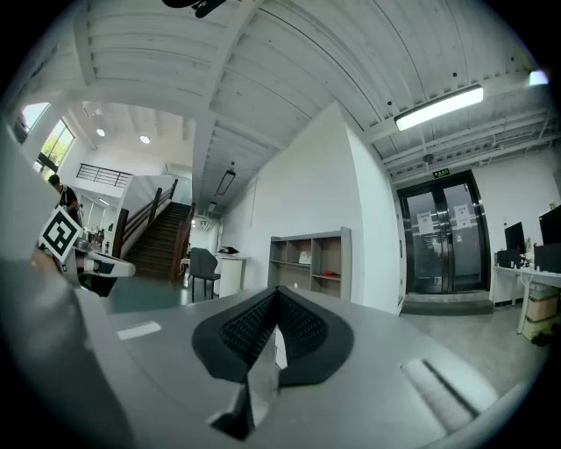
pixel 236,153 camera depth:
226 cm.
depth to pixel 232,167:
265 cm.
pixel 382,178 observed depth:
155 cm.
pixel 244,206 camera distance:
298 cm.
